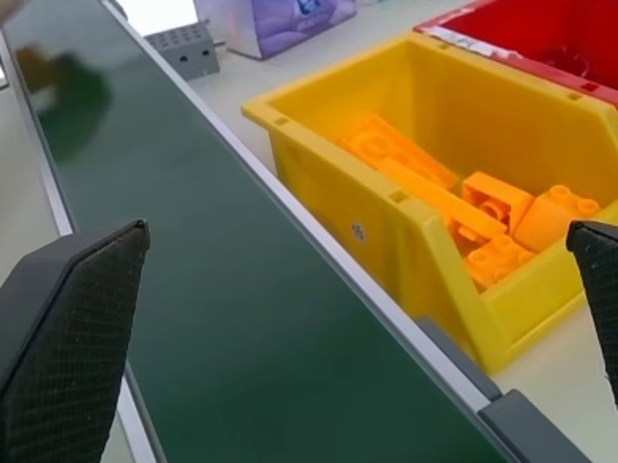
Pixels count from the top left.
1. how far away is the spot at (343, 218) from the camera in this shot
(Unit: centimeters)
About 28.1 cm.
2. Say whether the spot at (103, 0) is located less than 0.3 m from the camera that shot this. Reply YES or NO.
NO.
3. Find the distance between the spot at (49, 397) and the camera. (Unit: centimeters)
About 6.8 cm.
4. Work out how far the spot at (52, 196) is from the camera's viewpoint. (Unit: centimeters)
About 26.1 cm.
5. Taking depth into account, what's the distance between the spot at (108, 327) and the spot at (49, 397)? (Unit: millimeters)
About 18 mm.
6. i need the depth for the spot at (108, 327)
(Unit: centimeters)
About 8.5 cm.
